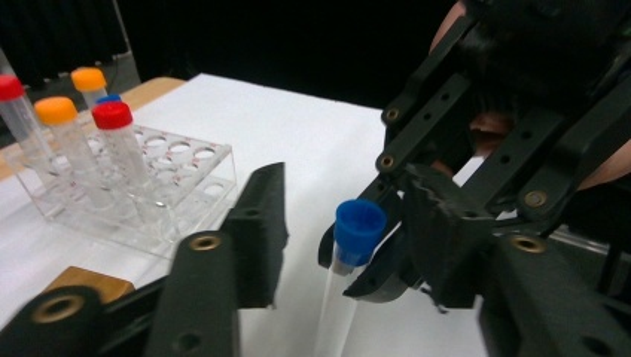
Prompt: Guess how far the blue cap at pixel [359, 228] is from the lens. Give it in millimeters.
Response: 105 mm

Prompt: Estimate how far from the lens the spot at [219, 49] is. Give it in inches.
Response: 47.9 in

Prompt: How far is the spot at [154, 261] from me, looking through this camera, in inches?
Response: 10.3 in

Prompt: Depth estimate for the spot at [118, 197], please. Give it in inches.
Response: 9.0 in

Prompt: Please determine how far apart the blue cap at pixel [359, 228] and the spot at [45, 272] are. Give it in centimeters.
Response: 27.1 cm

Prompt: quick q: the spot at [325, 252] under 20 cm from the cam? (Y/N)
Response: Y

